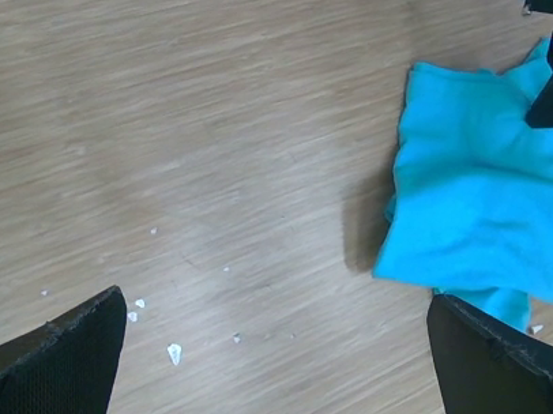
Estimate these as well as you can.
For this image, determine the depth of point <364, 301>. Report lengths in inches. Return JSON.
Answer:
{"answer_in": 17.2}
How far into the scene is point <244, 34>, counting from the camera? Report lengths in inches. Return JSON.
Answer:
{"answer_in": 15.5}
does the camera sit more than 10 inches from point <96, 376>
Return JSON.
Answer:
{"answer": false}
Depth reading at point <401, 365>? Report lengths in inches. Return JSON.
Answer:
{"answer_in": 17.8}
If I'm looking through this camera, how far away is point <548, 256>? Report lengths in inches. Return JSON.
Answer:
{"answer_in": 16.9}
If I'm looking through this camera, how far away is point <341, 323>? Report lengths in inches. Return JSON.
Answer:
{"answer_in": 16.9}
How far into the scene is point <323, 236>, counting from the camera? Report lengths in inches. Return JSON.
Answer:
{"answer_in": 16.6}
